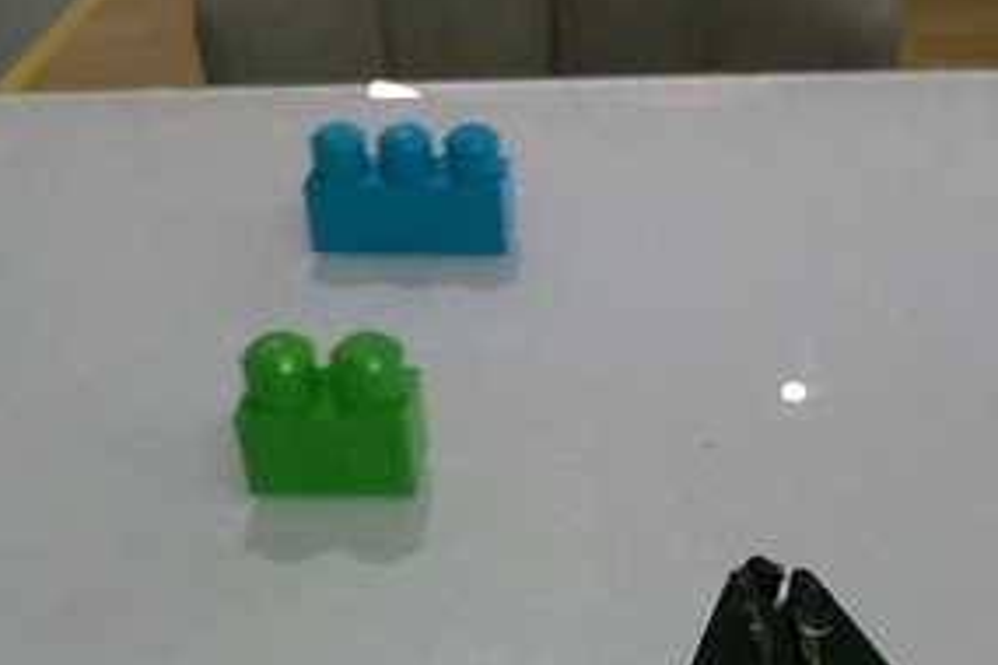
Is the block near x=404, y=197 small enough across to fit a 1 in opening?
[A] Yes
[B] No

B

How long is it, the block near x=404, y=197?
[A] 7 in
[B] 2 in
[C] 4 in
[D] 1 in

C

